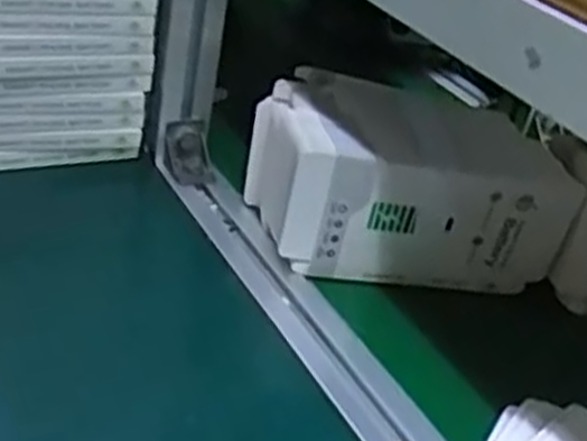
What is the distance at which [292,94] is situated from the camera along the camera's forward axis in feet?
1.90

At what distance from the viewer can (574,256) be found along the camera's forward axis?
1.811ft

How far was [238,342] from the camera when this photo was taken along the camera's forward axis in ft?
1.66

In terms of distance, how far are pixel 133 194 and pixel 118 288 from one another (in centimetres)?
8.3

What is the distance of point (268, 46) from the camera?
0.81 meters

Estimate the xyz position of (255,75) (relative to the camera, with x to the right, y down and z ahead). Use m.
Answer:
(-0.036, -0.137, 0.838)

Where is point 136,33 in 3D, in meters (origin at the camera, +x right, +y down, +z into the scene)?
(-0.103, -0.123, 0.582)

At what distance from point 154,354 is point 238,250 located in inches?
3.52

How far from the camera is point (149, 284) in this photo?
0.56 meters

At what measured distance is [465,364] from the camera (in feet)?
1.94

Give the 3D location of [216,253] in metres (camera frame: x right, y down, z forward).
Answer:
(-0.050, 0.021, 0.575)

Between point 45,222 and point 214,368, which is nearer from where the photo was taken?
point 214,368

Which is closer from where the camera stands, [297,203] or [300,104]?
[297,203]

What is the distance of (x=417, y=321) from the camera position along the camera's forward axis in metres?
0.58

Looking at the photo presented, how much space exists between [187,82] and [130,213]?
0.331ft

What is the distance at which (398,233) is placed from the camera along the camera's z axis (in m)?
0.53

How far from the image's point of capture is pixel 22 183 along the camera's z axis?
1.963 feet

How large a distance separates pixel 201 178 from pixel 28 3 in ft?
0.54

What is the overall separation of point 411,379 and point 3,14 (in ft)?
1.15

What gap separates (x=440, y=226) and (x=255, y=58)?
13.39 inches

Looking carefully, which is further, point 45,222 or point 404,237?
point 45,222
